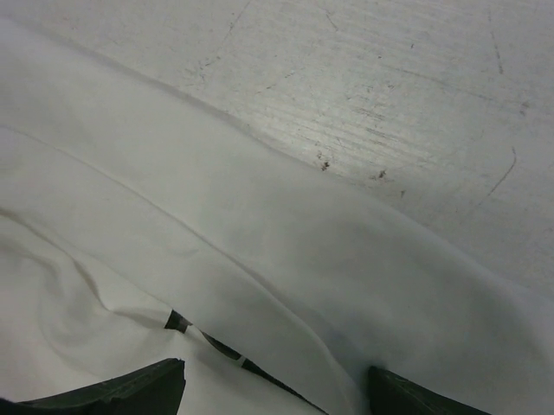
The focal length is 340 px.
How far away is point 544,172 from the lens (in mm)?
116

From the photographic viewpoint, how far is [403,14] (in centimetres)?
12.0

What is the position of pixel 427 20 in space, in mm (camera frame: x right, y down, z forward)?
(53, -66, 119)

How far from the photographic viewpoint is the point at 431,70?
0.395 ft

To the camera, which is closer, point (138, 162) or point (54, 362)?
point (138, 162)

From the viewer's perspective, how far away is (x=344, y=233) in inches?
5.23

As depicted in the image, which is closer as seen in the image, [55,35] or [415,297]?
[415,297]

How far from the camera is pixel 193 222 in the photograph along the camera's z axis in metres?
0.148

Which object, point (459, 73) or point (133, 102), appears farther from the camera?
point (133, 102)

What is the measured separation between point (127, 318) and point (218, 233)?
2.69 inches

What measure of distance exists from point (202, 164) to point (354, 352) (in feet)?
0.324

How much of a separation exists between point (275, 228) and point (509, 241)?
0.281ft

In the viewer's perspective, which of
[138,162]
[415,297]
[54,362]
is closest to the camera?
[415,297]

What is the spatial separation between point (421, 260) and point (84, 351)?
164 mm

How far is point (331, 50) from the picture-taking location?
0.128m

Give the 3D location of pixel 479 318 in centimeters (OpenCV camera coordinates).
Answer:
(7.6, 4.2, 12.5)

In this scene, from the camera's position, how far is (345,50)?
0.415 ft

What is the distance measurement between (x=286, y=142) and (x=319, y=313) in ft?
0.232

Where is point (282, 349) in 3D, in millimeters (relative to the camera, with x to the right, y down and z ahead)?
(3, 60, 142)

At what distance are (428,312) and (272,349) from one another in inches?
2.55

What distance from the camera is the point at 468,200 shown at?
0.401 feet

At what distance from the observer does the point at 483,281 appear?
123 mm

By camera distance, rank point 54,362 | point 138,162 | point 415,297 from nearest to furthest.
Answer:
point 415,297 < point 138,162 < point 54,362
